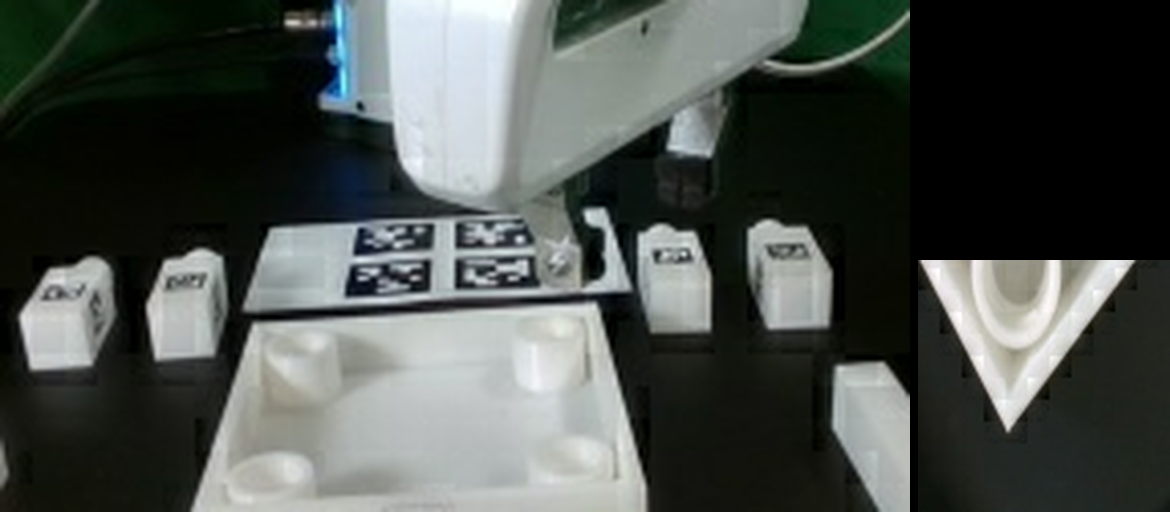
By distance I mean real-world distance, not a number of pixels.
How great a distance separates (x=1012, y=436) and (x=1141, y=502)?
0.209ft

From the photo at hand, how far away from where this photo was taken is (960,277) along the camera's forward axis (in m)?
0.166

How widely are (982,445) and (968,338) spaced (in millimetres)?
48

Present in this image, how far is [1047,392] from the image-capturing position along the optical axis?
7.68 inches

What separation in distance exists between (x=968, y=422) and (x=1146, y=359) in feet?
0.268

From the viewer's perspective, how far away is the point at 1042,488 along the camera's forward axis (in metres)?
0.204

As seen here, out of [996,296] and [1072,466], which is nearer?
[996,296]

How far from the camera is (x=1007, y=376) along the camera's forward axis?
6.47 inches

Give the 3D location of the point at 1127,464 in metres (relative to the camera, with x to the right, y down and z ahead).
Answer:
(0.039, 0.020, 0.202)

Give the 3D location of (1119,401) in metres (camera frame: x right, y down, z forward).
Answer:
(0.034, 0.004, 0.196)

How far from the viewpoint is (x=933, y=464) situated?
7.91 inches

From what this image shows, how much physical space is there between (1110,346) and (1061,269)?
0.097 ft

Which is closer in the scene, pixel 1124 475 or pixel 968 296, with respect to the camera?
pixel 968 296

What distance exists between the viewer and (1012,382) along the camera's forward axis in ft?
0.542

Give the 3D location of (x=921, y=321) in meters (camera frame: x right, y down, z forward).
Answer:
(-0.053, -0.016, 0.188)

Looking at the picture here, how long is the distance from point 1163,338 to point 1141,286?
0.67 inches

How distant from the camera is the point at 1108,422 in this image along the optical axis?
0.198 metres

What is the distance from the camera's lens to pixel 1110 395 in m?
0.196

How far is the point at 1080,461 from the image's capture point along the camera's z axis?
0.662 ft

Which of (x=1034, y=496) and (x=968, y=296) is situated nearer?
(x=968, y=296)

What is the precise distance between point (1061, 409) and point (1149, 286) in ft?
0.163
